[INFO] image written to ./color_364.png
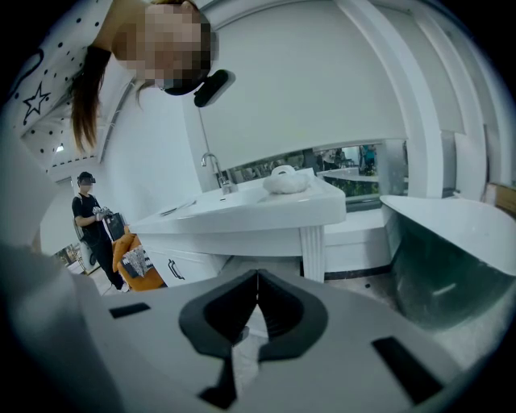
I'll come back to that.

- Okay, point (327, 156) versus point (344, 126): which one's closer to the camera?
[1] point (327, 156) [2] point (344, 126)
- 2
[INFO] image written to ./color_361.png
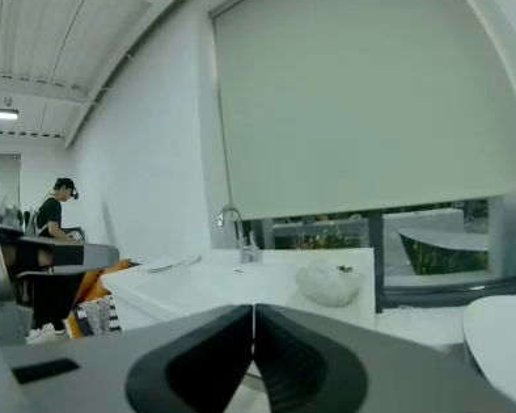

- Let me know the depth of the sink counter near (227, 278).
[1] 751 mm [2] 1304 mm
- 1
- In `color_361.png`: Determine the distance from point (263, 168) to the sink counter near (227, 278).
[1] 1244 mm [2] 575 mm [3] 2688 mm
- 2
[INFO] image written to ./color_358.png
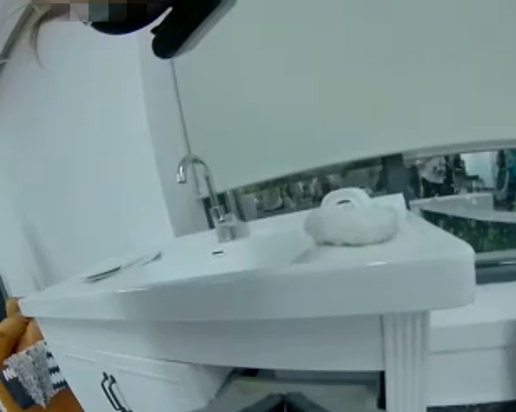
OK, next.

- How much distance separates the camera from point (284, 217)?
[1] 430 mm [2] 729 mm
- 2
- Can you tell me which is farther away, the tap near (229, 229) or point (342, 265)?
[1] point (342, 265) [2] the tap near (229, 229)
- 2
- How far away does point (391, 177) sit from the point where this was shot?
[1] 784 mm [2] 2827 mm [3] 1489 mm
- 1
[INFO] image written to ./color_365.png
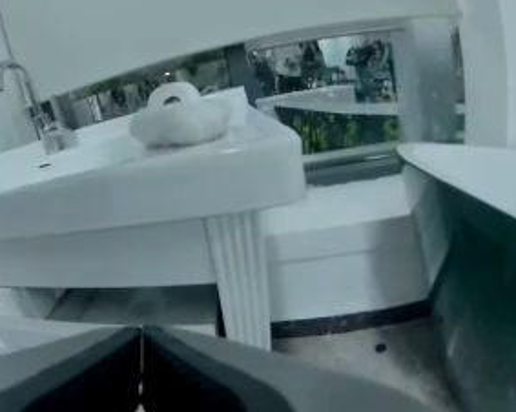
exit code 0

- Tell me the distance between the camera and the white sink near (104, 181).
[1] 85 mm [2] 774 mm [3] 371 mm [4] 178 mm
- 4
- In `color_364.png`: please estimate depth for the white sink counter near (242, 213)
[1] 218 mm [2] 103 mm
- 1
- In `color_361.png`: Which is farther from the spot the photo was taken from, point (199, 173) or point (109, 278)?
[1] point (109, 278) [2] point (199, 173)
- 2
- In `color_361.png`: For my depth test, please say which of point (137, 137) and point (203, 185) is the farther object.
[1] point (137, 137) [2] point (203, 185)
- 1
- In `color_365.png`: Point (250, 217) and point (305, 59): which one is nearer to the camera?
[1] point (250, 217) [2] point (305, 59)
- 1
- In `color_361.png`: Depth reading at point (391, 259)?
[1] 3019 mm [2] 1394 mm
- 2
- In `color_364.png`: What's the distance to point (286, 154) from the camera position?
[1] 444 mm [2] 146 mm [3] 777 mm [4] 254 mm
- 3
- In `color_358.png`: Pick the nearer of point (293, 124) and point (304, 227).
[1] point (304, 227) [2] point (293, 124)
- 1
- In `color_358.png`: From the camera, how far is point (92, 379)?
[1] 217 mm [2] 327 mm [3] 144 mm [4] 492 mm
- 4
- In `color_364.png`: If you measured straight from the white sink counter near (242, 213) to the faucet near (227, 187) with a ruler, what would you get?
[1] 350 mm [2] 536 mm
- 2
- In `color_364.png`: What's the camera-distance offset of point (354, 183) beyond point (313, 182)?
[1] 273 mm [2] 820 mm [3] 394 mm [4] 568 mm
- 2
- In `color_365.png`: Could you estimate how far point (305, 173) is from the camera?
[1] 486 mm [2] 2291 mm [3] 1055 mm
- 3
